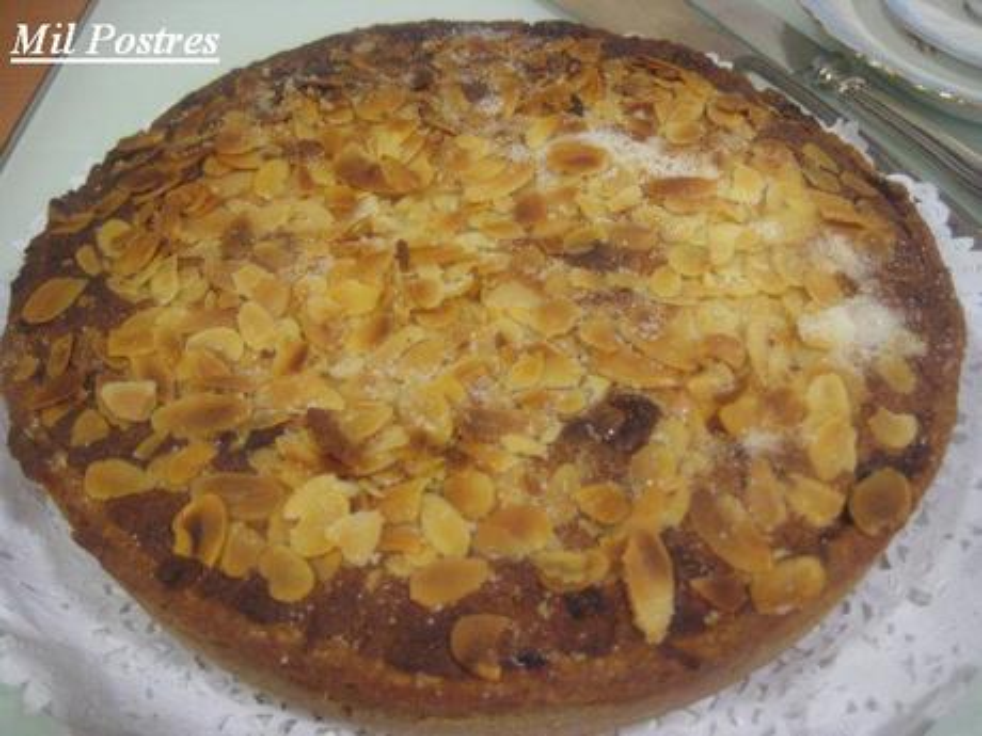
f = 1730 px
Operator: How far from the camera would you say pixel (705, 476) is? Use millimetres. Just the number.
Robot: 347
Operator: Which of the toasted almond flake at (650, 583) and pixel (184, 131) is the camera farther from?
Robot: pixel (184, 131)
Operator: I'd like the distance from the camera to pixel (914, 374). Use millimetres. Just the number.
Robot: 366
